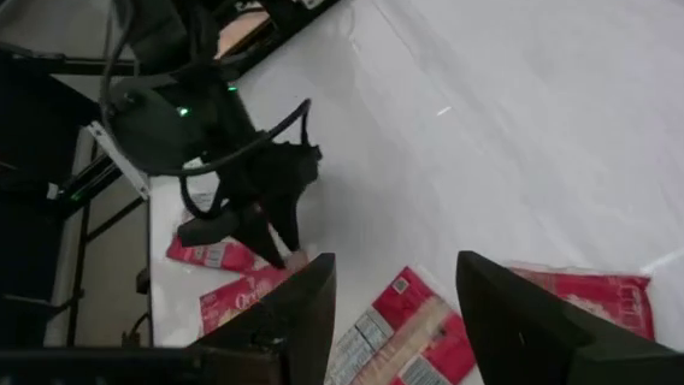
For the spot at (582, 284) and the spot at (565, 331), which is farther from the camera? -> spot at (582, 284)
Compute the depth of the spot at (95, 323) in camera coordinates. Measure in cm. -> 201.7
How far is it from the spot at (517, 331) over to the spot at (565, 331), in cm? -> 1.2
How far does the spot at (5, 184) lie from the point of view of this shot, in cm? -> 73.2
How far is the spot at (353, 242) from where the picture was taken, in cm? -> 42.2
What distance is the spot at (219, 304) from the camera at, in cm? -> 46.5
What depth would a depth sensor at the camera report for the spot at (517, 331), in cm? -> 7.1
